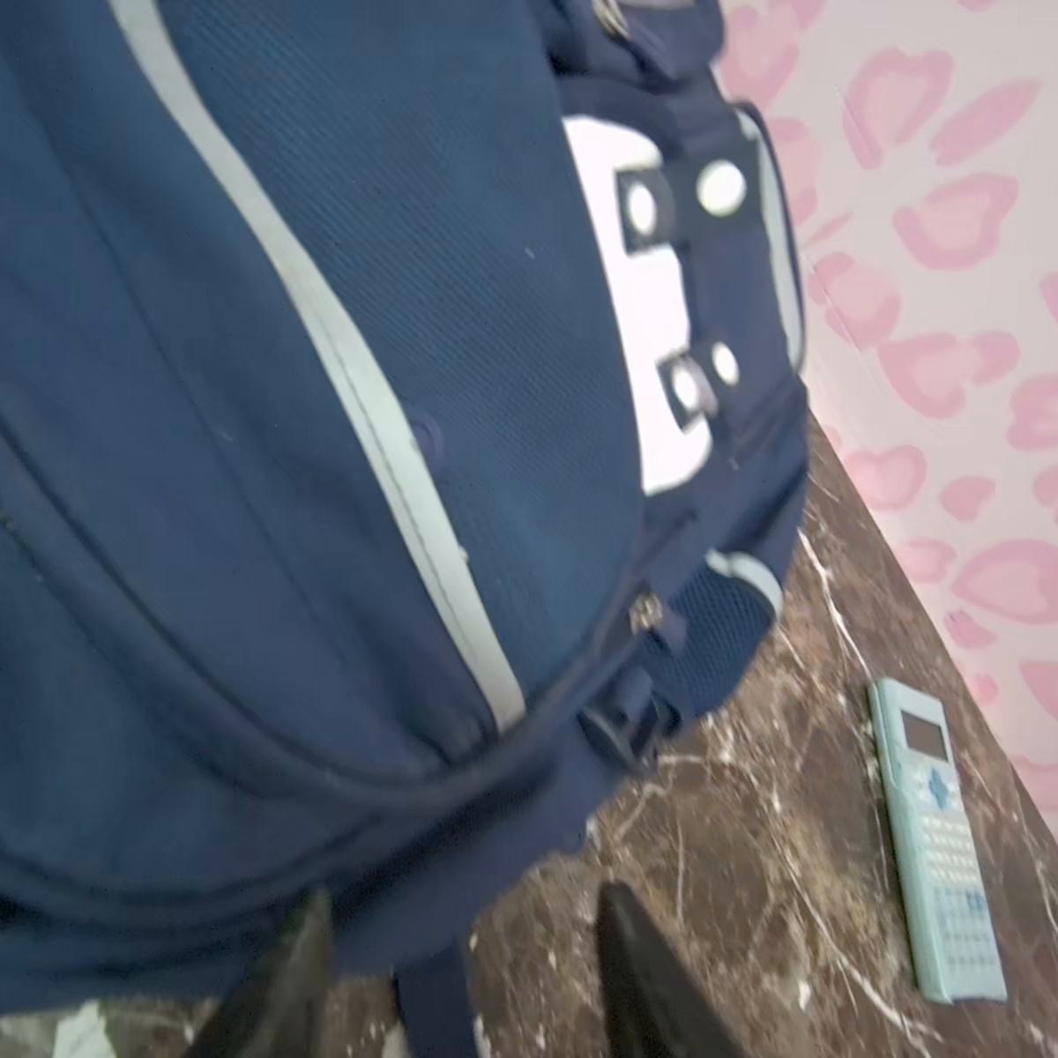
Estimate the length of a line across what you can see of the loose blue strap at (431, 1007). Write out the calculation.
Physical span ≈ 2.3 cm
Opposite edges: (397, 1014), (471, 1000)
Span in pixels = sqrt((471 - 397)^2 + (1014 - 1000)^2) = 75 px
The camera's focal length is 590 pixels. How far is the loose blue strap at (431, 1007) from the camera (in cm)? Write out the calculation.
Depth = focal length * physical span / span in pixels = 590 * 2.3 / 75 = 18.1 cm
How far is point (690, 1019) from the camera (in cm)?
6.4
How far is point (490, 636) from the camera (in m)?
0.124
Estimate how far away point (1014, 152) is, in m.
0.380
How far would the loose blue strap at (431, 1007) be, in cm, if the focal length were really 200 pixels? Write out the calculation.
Depth = focal length * physical span / span in pixels = 200 * 2.3 / 75 = 6.1 cm
